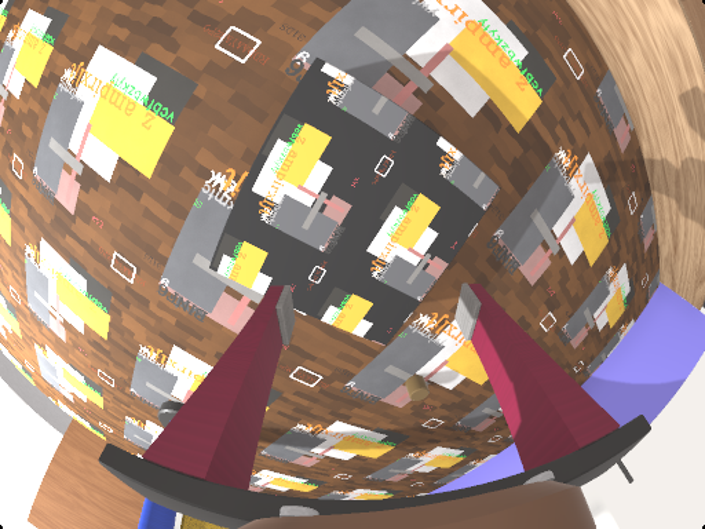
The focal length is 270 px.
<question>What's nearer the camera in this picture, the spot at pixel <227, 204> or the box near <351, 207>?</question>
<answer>Looks like the box near <351, 207>.</answer>
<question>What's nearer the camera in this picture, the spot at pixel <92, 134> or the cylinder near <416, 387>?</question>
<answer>Looks like the spot at pixel <92, 134>.</answer>
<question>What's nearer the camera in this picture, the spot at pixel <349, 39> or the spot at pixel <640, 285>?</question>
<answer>Looks like the spot at pixel <349, 39>.</answer>
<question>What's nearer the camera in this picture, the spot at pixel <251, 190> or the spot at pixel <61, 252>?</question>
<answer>Looks like the spot at pixel <251, 190>.</answer>
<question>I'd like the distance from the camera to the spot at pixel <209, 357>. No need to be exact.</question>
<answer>Estimated at 28 cm.</answer>
